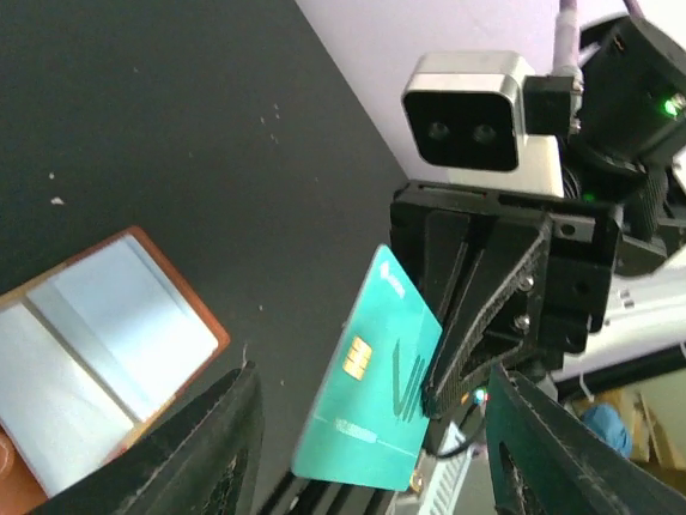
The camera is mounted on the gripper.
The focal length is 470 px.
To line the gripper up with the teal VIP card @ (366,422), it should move 0.2cm left and 2.6cm down.
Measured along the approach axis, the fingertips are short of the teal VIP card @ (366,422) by 1.6cm.
